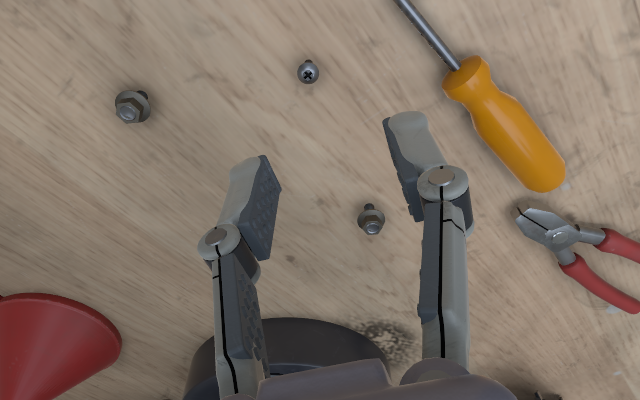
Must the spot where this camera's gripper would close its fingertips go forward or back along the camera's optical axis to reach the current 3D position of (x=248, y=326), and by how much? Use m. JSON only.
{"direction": "back", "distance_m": 0.040}

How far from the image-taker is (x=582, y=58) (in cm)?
23.1

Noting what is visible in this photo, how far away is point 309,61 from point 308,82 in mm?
15

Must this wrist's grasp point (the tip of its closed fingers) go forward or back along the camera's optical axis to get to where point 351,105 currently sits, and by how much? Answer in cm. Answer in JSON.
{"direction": "forward", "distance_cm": 11.8}

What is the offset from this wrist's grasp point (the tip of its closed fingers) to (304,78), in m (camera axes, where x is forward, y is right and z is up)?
(0.094, -0.011, 0.059)

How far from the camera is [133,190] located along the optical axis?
0.932 ft

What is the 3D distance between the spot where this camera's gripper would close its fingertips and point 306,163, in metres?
0.144

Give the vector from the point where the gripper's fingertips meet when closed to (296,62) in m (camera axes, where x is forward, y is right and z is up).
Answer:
(0.102, -0.016, 0.070)

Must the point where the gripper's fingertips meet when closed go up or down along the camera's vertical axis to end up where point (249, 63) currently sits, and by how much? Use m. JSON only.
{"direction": "up", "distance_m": 0.070}

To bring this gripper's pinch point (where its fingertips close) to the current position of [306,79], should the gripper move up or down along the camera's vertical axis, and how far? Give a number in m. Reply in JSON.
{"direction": "up", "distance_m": 0.057}

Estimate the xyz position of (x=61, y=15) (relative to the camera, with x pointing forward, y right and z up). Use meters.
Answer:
(0.216, -0.134, 0.095)

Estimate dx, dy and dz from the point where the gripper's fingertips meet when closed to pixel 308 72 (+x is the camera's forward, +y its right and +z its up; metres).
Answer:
(0.088, -0.009, 0.060)

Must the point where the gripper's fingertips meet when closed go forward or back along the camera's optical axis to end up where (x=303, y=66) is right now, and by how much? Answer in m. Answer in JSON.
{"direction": "forward", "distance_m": 0.087}

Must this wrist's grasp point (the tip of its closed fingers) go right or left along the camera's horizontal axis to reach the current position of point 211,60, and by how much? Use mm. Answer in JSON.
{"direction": "left", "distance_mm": 63}

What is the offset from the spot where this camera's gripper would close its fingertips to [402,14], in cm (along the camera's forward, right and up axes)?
(8.7, 4.0, 9.0)

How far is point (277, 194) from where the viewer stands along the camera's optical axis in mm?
141

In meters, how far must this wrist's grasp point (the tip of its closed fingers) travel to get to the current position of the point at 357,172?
0.149

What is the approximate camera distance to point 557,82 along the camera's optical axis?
0.240m
